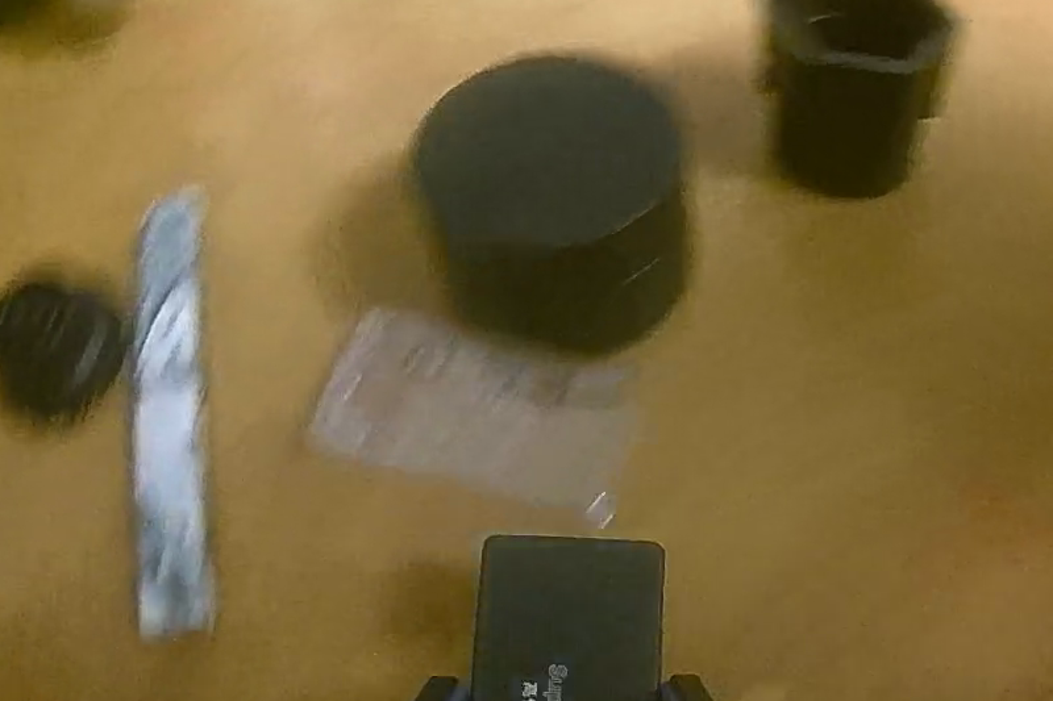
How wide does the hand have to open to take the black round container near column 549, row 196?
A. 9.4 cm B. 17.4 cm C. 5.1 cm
C.

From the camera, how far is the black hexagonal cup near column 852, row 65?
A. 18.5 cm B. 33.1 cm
A.

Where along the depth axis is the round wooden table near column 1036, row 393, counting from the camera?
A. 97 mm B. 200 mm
B.

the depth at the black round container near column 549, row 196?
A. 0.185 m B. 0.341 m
A.

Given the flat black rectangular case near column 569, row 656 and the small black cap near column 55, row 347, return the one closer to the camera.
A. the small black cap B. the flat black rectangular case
B.

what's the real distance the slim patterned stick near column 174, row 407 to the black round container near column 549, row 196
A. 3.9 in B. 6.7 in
A.

